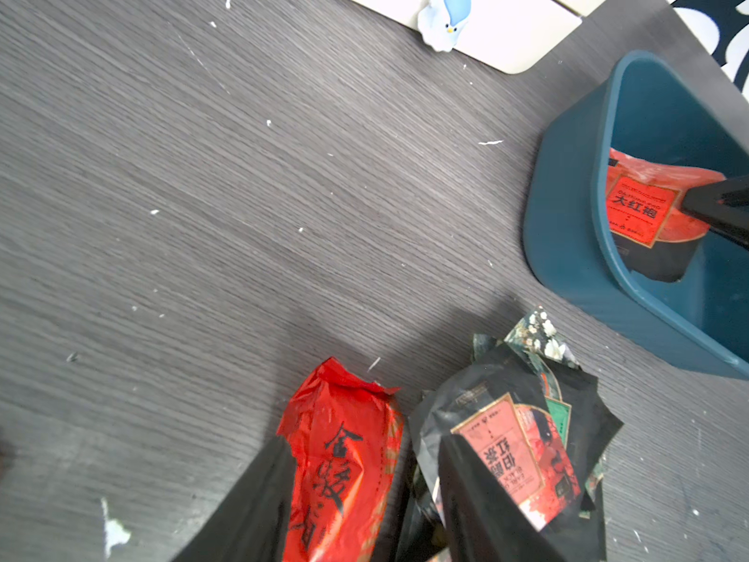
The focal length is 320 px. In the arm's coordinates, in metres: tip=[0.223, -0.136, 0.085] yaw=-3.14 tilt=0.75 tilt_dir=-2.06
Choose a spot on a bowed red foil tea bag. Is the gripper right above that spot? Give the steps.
Bowed red foil tea bag: at (341, 445)
Spot straight below the gripper: (318, 423)
Gap right in the picture ≈ 0.009 m
Gap up in the picture ≈ -0.008 m
Picture right, in the arm's axes = (cos(yaw), sin(yaw)) = (cos(-3.14), sin(-3.14)) = (-1.000, -0.002)
Picture up, in the arm's axes = (-sin(yaw), cos(yaw)) = (0.002, -1.000)
Move = gap right · picture right + gap up · picture up = 0.009 · (-1.000, -0.002) + (-0.008) · (0.002, -1.000) = (-0.009, 0.008) m
New position = tip + move = (0.223, -0.136) + (-0.009, 0.008) = (0.214, -0.128) m
Length of the move = √((-0.009)² + 0.008²) = 0.012 m
Lined up (within 0.02 m)? 0.012 < 0.02, so yes
